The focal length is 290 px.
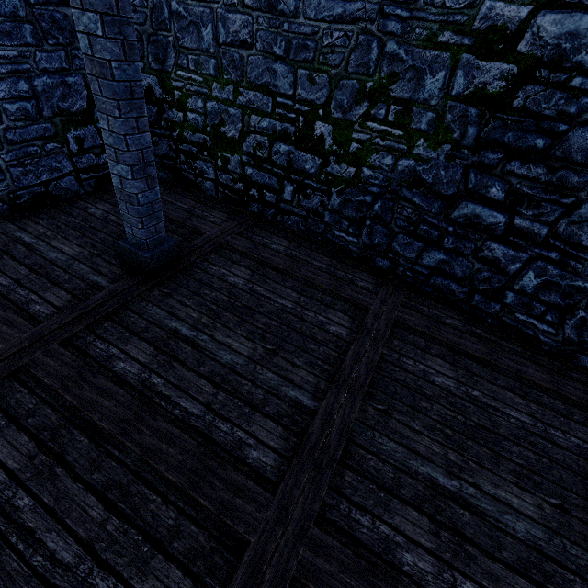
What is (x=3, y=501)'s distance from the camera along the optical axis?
2082 millimetres

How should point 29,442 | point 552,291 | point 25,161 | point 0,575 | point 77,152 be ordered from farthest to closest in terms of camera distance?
point 77,152 > point 25,161 > point 552,291 > point 29,442 > point 0,575

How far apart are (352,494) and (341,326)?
1916mm

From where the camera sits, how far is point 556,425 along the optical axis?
3.23m

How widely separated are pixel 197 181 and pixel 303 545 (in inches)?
247

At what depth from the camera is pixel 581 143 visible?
3.21m

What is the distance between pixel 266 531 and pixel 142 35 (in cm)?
715

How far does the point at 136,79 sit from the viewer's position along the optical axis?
288 centimetres

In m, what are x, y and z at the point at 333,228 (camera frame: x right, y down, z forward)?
(0.71, -1.16, 5.21)

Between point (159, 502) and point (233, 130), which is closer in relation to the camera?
point (159, 502)

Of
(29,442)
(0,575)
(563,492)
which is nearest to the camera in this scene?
(0,575)

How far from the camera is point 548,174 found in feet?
11.4

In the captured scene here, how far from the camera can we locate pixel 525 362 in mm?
3850

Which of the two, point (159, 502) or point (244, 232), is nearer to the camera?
point (159, 502)

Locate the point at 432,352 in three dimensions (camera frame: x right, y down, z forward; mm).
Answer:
(1781, 752, 3787)

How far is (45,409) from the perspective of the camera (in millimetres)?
2582

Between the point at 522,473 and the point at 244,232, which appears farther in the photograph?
the point at 244,232

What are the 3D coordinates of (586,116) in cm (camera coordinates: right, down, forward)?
(313, -190, 315)

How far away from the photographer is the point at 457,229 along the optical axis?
4172 millimetres

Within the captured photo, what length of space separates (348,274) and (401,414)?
2395 millimetres

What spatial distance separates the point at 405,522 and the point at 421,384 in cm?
142

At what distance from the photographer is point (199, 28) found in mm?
4586

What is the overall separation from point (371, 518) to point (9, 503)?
2654 millimetres
